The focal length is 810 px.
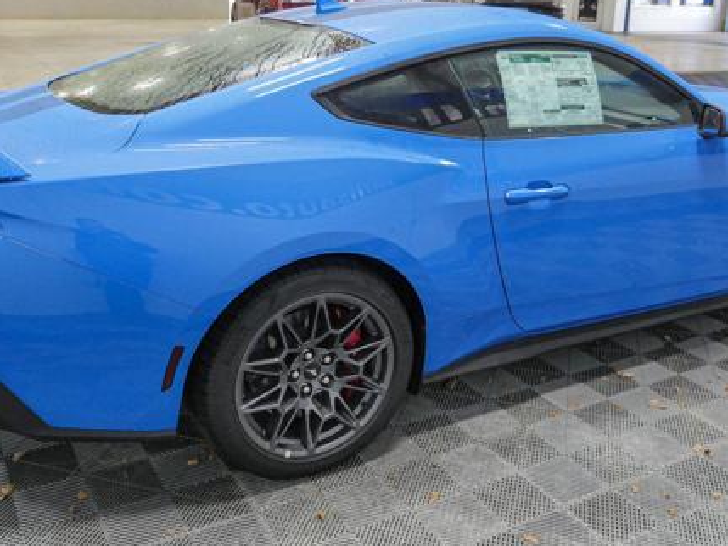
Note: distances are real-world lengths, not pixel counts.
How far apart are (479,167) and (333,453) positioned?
95 cm

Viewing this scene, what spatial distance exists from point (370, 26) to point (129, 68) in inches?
35.0

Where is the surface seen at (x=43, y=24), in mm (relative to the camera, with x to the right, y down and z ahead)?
(-6380, -4948, 15937)

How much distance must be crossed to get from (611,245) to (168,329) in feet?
4.92

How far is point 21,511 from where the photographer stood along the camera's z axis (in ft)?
7.39

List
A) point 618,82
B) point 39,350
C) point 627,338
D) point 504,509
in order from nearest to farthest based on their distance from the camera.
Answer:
point 39,350, point 504,509, point 618,82, point 627,338

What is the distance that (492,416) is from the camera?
280 centimetres

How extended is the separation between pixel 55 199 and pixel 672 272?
2136 mm

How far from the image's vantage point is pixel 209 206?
2010mm

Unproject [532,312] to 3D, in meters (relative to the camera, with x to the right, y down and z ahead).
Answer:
(0.55, 0.13, 2.65)

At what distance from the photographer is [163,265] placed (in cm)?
196

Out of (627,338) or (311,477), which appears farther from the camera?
(627,338)

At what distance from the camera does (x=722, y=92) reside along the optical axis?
3.61 m

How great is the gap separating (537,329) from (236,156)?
120 cm

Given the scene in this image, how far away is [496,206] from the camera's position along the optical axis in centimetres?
241

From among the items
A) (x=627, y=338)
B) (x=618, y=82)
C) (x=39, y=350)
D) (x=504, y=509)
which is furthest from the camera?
(x=627, y=338)

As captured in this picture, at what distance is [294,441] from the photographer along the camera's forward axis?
2.38 metres

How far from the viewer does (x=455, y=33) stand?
97.8 inches

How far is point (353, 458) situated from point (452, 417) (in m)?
0.42

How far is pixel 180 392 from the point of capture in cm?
213

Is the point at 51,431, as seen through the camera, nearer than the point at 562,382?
Yes

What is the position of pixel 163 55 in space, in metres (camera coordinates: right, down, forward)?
(-0.73, -0.79, 2.91)

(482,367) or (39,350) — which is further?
(482,367)
